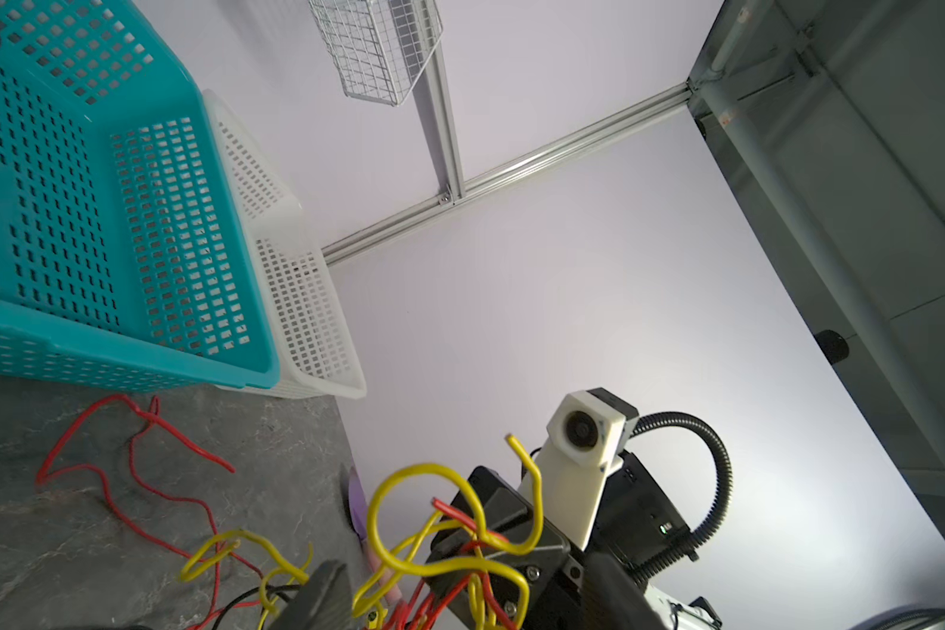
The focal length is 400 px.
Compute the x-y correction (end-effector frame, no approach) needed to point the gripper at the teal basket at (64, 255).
0.317 m left, 0.008 m up
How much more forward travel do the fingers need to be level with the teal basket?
0.268 m
